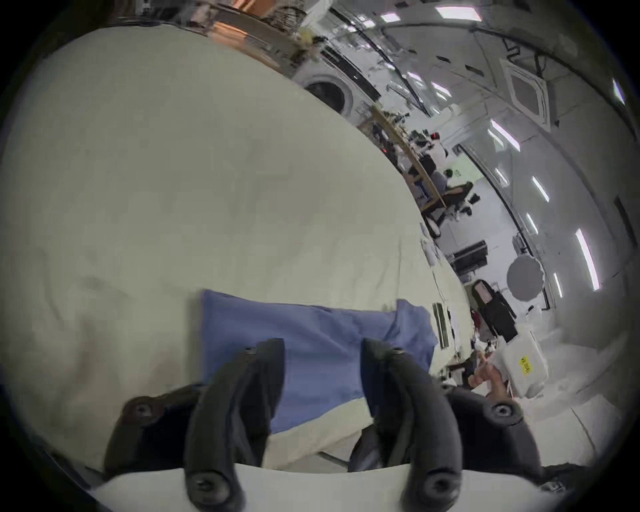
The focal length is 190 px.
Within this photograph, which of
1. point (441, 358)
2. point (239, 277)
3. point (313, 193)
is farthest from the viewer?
point (441, 358)

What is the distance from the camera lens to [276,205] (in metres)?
0.252

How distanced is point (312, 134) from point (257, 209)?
1.144 feet

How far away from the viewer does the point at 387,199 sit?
64.4 cm

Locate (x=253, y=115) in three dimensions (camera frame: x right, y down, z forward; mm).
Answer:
(-135, -284, 297)

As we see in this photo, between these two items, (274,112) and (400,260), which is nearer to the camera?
(274,112)

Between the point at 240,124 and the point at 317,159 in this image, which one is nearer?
the point at 240,124

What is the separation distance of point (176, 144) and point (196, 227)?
0.125 meters

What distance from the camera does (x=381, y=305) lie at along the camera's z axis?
340 mm

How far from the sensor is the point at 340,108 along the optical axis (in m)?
1.196

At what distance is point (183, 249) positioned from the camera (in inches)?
5.80

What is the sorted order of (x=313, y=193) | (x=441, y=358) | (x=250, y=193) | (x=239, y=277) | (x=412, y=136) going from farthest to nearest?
(x=412, y=136) > (x=441, y=358) > (x=313, y=193) > (x=250, y=193) > (x=239, y=277)

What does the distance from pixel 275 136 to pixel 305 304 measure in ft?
1.033

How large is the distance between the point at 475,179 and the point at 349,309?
5495mm

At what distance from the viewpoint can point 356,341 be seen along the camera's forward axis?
248 mm

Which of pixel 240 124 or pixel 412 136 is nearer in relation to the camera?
pixel 240 124

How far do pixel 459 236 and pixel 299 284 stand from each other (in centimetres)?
496.5

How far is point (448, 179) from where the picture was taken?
3467mm

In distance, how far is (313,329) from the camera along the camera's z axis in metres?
0.213

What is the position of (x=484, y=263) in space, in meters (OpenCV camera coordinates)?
(6.289, 0.283, 5.499)

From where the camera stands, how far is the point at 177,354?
11.3 centimetres

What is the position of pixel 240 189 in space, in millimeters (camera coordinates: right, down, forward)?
(-101, -85, 218)

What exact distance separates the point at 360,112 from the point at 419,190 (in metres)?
3.251
